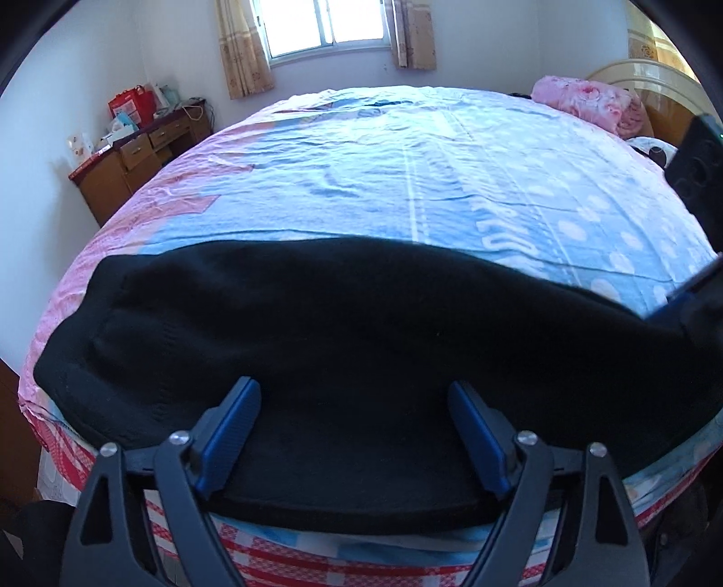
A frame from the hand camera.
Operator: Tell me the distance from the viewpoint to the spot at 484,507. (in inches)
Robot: 2.4 in
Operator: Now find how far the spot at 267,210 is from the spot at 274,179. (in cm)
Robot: 8.1 cm
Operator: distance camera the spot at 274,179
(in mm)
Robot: 281 mm
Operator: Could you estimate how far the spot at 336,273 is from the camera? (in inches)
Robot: 4.8 in
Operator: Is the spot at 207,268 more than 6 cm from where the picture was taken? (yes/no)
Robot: yes
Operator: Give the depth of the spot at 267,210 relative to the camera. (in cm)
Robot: 22.8 cm
